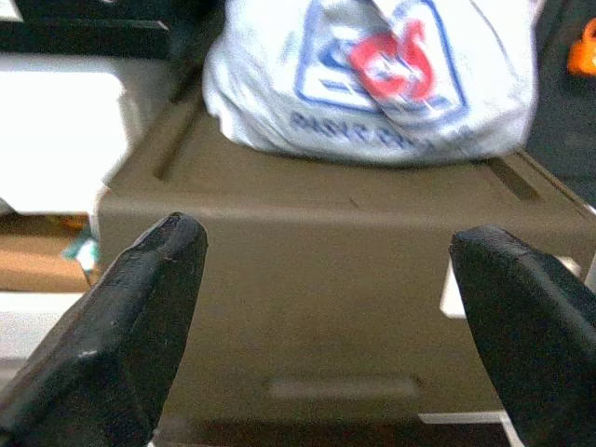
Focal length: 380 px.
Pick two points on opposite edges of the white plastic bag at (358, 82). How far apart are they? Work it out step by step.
True span ≈ 31.7 cm
Edge pixels: (204, 82), (535, 82)
Span in the image = 535 - 204 = 331 px
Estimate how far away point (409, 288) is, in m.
0.284
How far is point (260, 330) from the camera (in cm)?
28.9
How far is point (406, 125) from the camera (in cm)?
31.0
